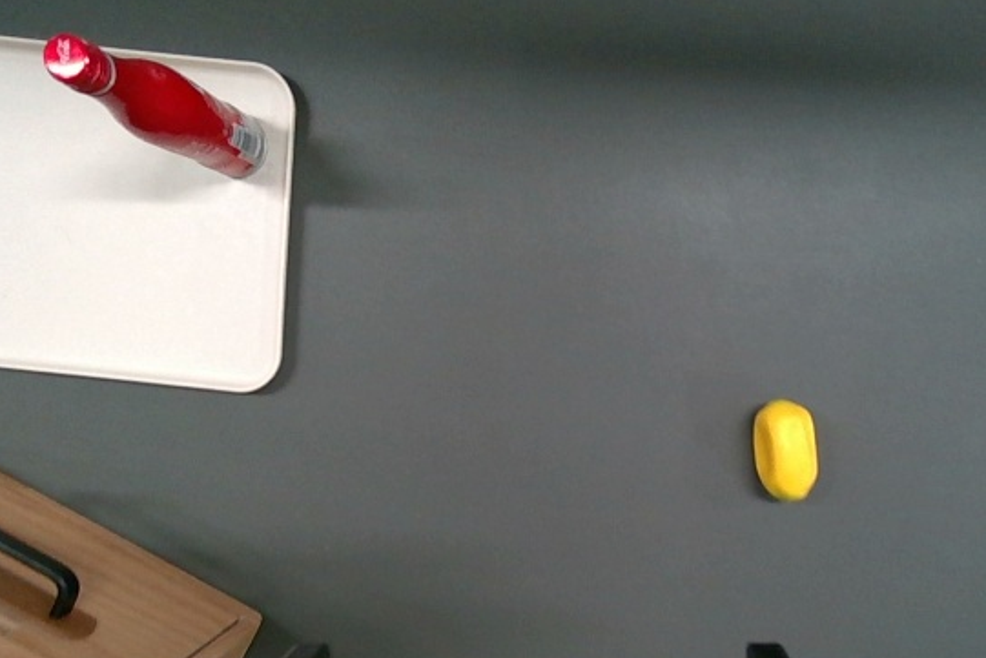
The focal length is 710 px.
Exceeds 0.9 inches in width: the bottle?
yes
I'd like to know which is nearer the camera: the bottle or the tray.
the bottle
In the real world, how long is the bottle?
approx. 6.9 inches
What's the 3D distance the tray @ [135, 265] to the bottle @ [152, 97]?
approx. 7.7 inches
